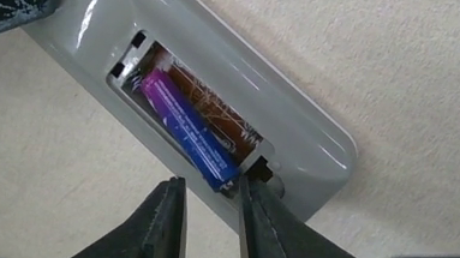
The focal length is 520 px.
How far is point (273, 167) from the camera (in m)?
0.160
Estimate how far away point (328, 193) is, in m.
0.161
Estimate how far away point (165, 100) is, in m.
0.161
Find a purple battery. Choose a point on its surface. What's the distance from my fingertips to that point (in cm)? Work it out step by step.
Where the fingertips would meet: at (213, 186), depth ≈ 14.8 cm
Purple battery: at (183, 121), depth ≈ 15.9 cm
Forward = object depth - fingertip depth = 15.9 - 14.8 = 1.1 cm
Right of the fingertips ≈ -0.9 cm
Down from the fingertips ≈ -1.8 cm
Distance = √(forward² + right² + down²) = √(1.1² + (-0.9)² + (-1.8)²) = 2.3 cm
